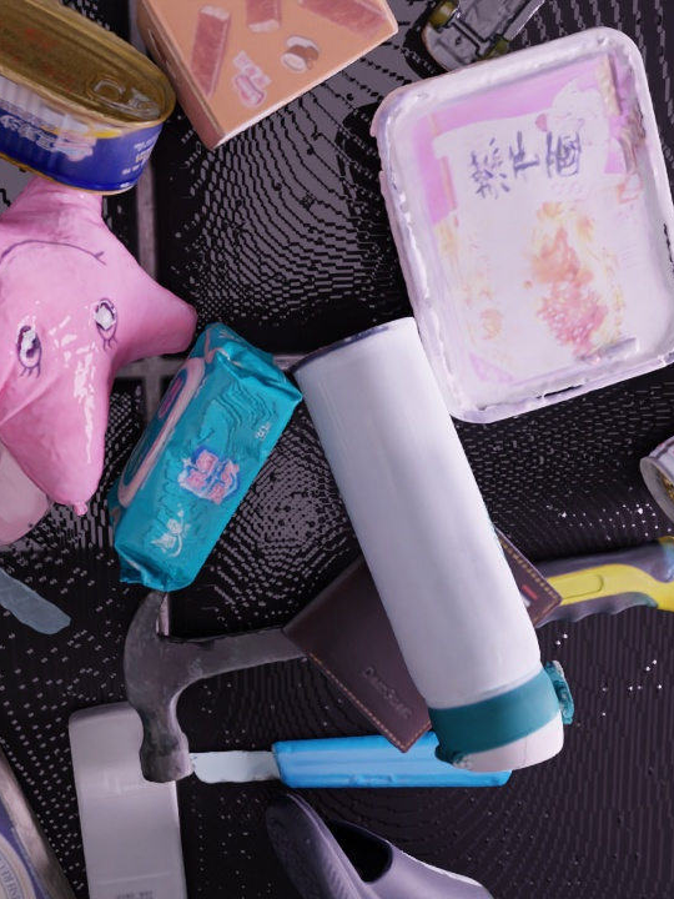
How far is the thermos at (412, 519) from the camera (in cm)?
57.0
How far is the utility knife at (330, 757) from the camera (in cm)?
67.2
